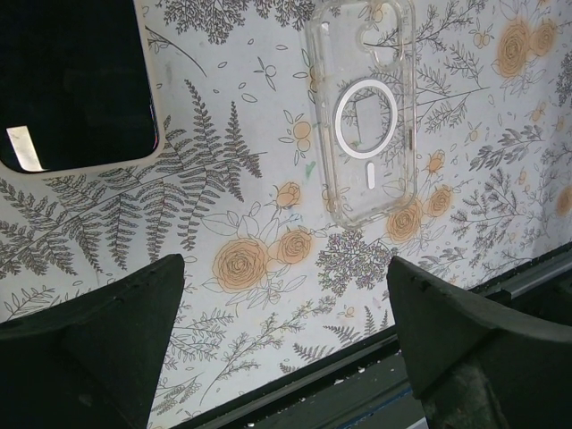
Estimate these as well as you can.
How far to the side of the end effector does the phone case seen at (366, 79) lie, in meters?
right 0.055 m

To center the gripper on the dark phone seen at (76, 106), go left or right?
left

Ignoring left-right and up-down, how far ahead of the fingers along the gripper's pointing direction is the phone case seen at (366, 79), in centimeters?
around 14.4 cm

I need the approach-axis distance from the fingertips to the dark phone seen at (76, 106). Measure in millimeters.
around 59 mm

